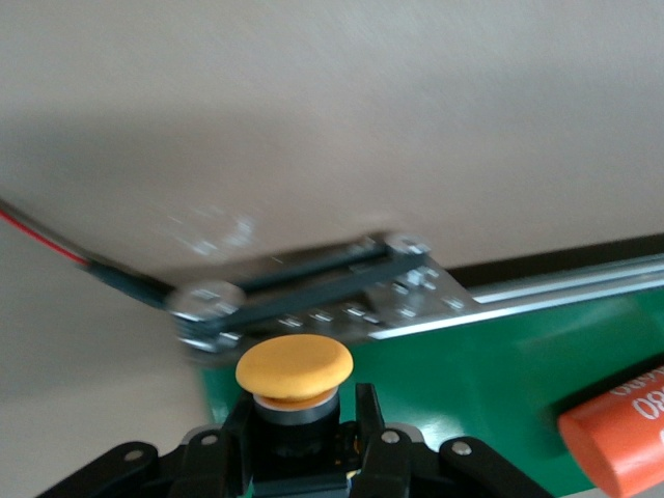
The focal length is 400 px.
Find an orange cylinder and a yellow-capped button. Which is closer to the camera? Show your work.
Orange cylinder: pixel (612, 433), depth ~ 20.9 cm
Yellow-capped button: pixel (288, 368), depth ~ 12.9 cm
Compare the depths: 12.9 < 20.9
Answer: yellow-capped button
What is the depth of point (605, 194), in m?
0.257
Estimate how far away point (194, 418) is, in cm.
26.2
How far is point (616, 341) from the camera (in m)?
0.212
